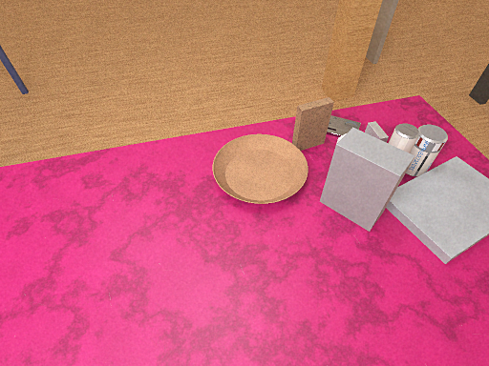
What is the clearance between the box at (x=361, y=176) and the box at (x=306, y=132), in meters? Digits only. 0.14
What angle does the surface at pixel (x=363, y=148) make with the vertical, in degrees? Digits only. 90
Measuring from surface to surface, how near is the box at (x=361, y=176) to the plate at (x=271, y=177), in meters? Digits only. 0.05
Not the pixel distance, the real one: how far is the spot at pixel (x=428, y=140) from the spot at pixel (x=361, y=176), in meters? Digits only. 0.23
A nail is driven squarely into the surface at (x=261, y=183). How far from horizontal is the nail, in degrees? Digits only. 90
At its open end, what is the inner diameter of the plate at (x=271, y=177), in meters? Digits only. 0.23
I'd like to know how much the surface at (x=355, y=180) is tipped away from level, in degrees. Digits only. 90
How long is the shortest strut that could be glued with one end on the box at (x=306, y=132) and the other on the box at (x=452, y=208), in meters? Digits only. 0.23
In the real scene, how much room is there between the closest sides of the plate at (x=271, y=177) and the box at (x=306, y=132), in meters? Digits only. 0.01
